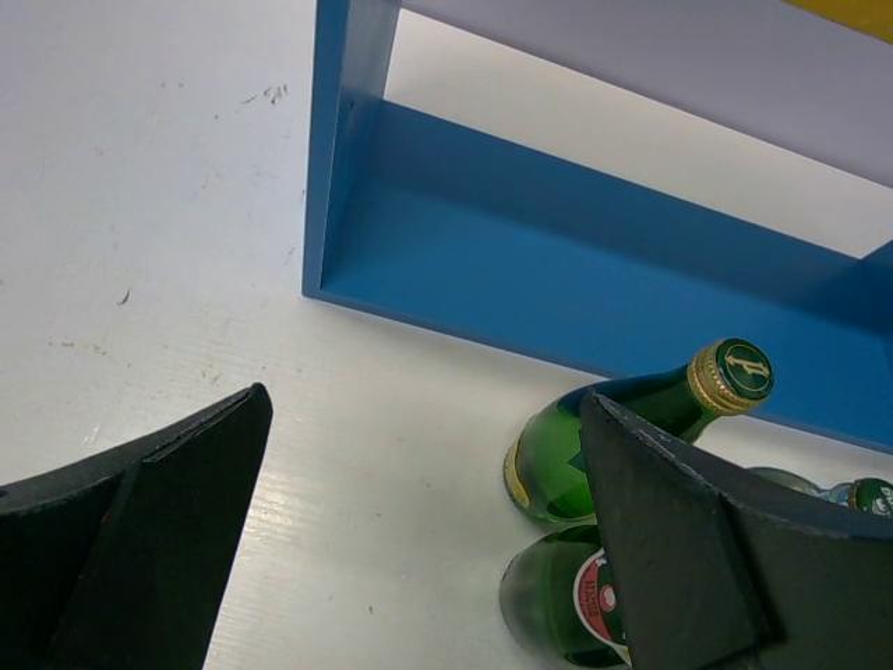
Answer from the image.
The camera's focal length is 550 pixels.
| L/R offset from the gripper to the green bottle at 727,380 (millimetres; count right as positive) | 108 |
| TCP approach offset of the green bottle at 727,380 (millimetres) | 33 |
